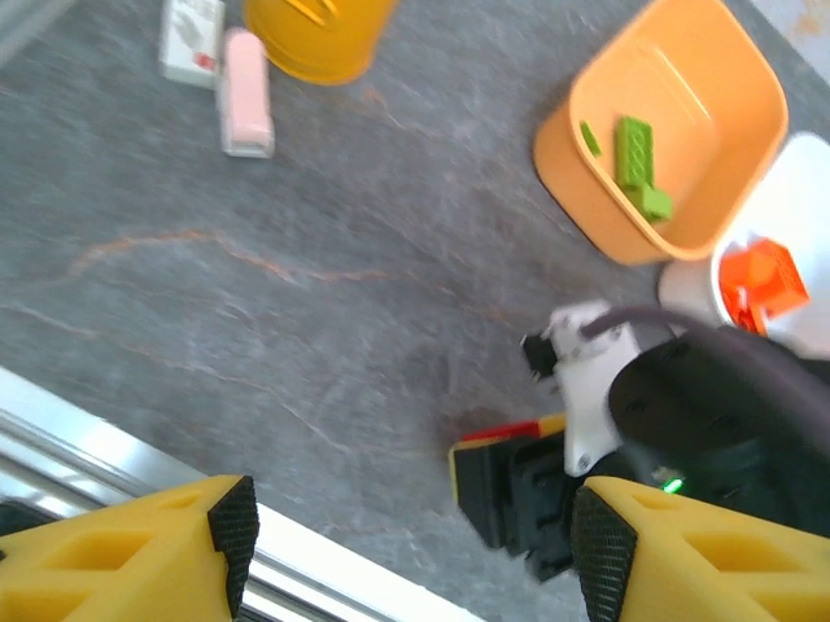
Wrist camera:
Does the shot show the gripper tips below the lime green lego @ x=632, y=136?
Yes
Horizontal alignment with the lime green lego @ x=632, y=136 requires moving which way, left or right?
Right
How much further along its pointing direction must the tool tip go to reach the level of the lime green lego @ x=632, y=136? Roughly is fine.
39 centimetres
